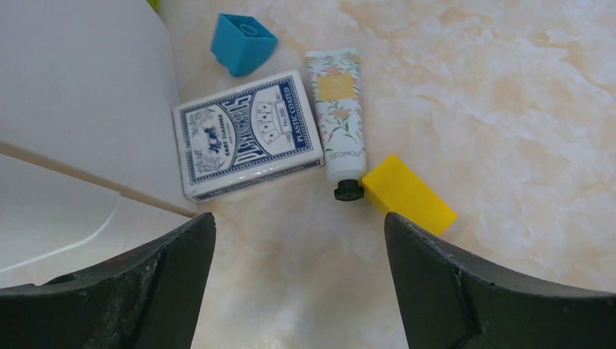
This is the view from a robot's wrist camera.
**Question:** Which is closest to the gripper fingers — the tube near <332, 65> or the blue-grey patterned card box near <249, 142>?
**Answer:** I'd say the blue-grey patterned card box.

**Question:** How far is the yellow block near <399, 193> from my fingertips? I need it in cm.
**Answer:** Approximately 6.1 cm.

